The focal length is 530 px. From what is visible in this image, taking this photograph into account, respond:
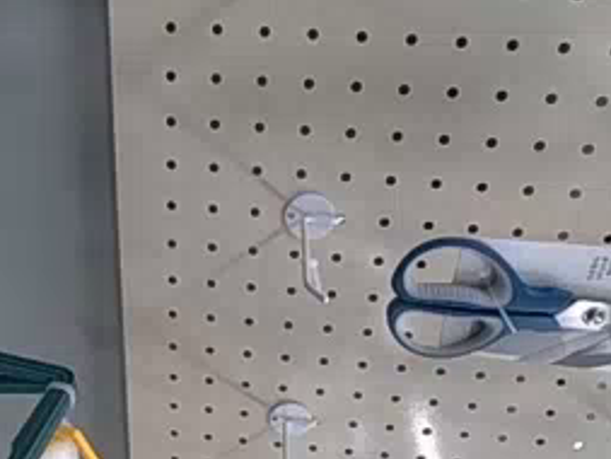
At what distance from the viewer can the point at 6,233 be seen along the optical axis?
39.9cm

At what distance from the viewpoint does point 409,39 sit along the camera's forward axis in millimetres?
315

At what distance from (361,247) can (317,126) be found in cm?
8.9

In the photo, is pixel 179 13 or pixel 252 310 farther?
pixel 252 310

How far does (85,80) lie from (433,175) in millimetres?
246

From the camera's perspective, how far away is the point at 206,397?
1.366 feet

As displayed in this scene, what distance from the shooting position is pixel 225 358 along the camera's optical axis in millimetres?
402

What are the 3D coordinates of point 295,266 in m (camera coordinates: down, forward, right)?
(0.026, 0.372, -0.008)

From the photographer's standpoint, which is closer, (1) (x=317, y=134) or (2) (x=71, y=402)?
(2) (x=71, y=402)

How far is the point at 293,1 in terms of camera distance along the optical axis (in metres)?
0.305

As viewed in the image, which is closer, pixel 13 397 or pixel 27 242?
pixel 27 242

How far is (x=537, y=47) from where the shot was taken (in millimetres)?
318

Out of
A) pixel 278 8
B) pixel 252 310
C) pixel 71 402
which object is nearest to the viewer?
pixel 71 402

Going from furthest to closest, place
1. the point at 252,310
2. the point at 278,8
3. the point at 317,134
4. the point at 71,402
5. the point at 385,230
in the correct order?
1. the point at 252,310
2. the point at 385,230
3. the point at 317,134
4. the point at 278,8
5. the point at 71,402

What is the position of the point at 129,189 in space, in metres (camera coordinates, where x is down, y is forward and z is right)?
(-0.027, 0.349, -0.122)

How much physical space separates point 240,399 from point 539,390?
0.738 feet

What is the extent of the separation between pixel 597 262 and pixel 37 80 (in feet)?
1.192

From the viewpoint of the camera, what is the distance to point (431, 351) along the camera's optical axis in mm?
299

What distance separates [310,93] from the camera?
1.068ft

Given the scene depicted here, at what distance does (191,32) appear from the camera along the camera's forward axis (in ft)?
1.019

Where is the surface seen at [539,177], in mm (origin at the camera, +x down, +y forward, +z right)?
(-33, 348, 146)

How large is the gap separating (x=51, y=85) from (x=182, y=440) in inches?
11.91

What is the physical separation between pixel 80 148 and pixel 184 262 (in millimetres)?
115
